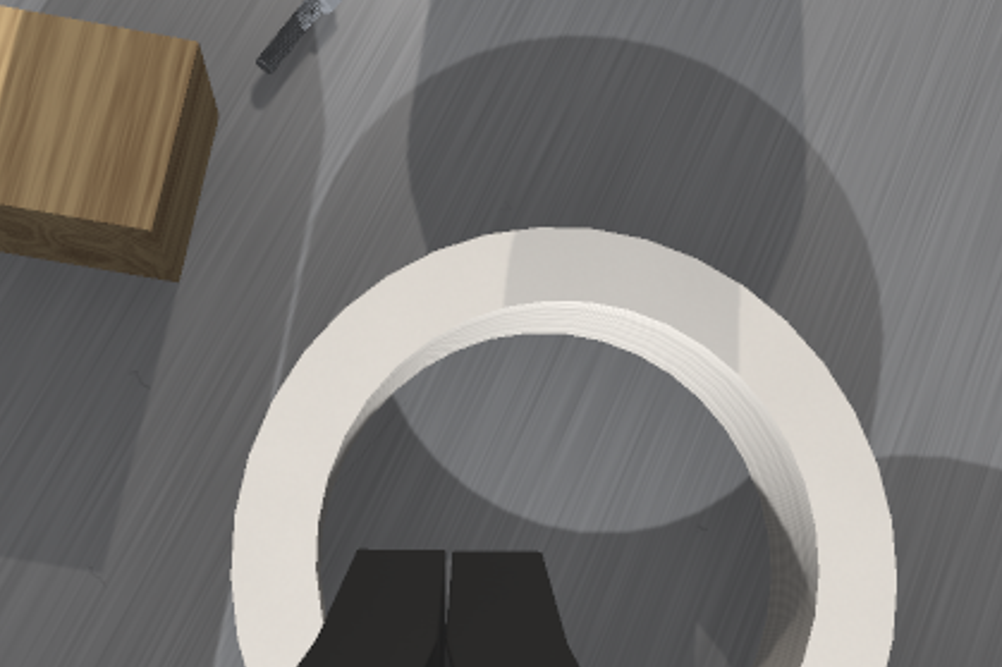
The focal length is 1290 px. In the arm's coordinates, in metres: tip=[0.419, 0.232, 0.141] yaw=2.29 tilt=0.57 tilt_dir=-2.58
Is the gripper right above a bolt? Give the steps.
Bolt: pixel (300, 22)
Where the gripper would land: (420, 634)
Offset right in the image: about -0.025 m
Offset up in the image: about 0.106 m
Image right, in the arm's axes = (cos(yaw), sin(yaw)) = (cos(2.29), sin(2.29)) = (-0.659, 0.752)
Image up, in the arm's axes = (-sin(yaw), cos(yaw)) = (-0.752, -0.659)
Move = offset right * image right + offset up * image up = -0.025 * (-0.659, 0.752) + 0.106 * (-0.752, -0.659) = (-0.063, -0.089) m
New position = tip + move = (0.419, 0.232) + (-0.063, -0.089) = (0.356, 0.143) m
Length of the move = sqrt((-0.063)^2 + (-0.089)^2) = 0.109 m
Lined up (within 0.02 m)? 0.109 >= 0.02, so no
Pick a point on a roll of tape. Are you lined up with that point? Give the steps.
Roll of tape: pixel (685, 338)
Where the gripper would land: (420, 634)
Offset right in the image: about 0.040 m
Offset up in the image: about 0.045 m
Image right, in the arm's axes = (cos(yaw), sin(yaw)) = (cos(2.29), sin(2.29)) = (-0.659, 0.752)
Image up, in the arm's axes = (-sin(yaw), cos(yaw)) = (-0.752, -0.659)
Move = offset right * image right + offset up * image up = 0.040 * (-0.659, 0.752) + 0.045 * (-0.752, -0.659) = (-0.060, 0.000) m
New position = tip + move = (0.419, 0.232) + (-0.060, 0.000) = (0.359, 0.232) m
Length of the move = sqrt((-0.060)^2 + 0.000^2) = 0.060 m
Lined up (within 0.02 m)? 0.060 >= 0.02, so no
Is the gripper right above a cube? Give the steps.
Cube: pixel (84, 144)
Where the gripper would land: (420, 634)
Offset right in the image: about -0.055 m
Offset up in the image: about 0.071 m
Image right, in the arm's axes = (cos(yaw), sin(yaw)) = (cos(2.29), sin(2.29)) = (-0.659, 0.752)
Image up, in the arm's axes = (-sin(yaw), cos(yaw)) = (-0.752, -0.659)
Move = offset right * image right + offset up * image up = -0.055 * (-0.659, 0.752) + 0.071 * (-0.752, -0.659) = (-0.017, -0.088) m
New position = tip + move = (0.419, 0.232) + (-0.017, -0.088) = (0.402, 0.144) m
Length of the move = sqrt((-0.017)^2 + (-0.088)^2) = 0.090 m
Lined up (within 0.02 m)? 0.090 >= 0.02, so no
